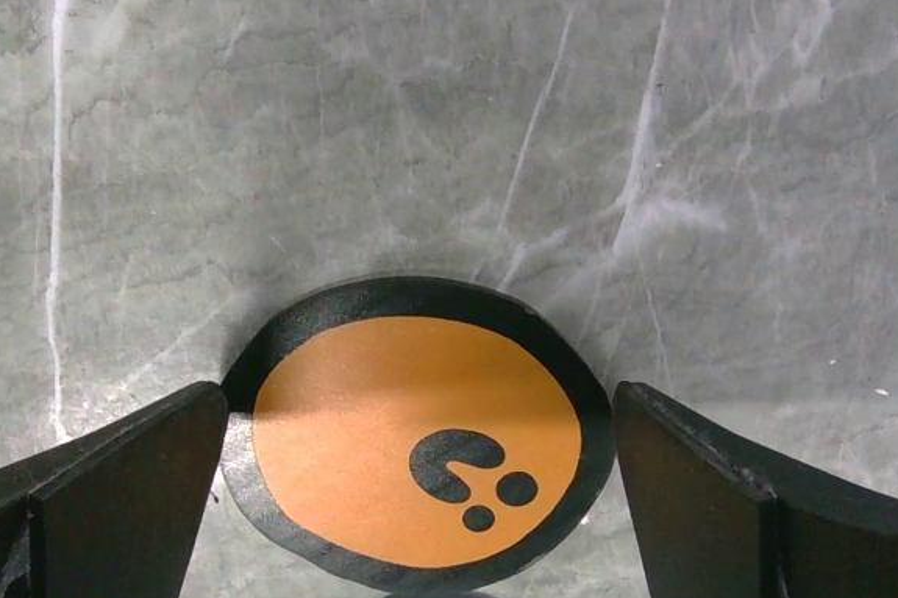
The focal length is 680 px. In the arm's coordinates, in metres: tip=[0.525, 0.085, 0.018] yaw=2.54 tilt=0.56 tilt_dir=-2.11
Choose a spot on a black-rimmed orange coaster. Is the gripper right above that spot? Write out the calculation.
Black-rimmed orange coaster: pixel (417, 437)
Going straight down, the gripper lands at: (418, 386)
Error right in the picture ≈ -0.001 m
Error up in the picture ≈ -0.013 m
Picture right, in the arm's axes = (cos(yaw), sin(yaw)) = (cos(2.54), sin(2.54)) = (-0.824, 0.566)
Picture up, in the arm's axes = (-sin(yaw), cos(yaw)) = (-0.566, -0.824)
Move = error right * picture right + error up * picture up = -0.001 * (-0.824, 0.566) + (-0.013) * (-0.566, -0.824) = (0.008, 0.010) m
Target = tip + move = (0.525, 0.085) + (0.008, 0.010) = (0.533, 0.095) m
Distance to move = sqrt(0.008^2 + 0.010^2) = 0.013 m
Lined up (within 0.02 m)? 0.013 < 0.02, so yes
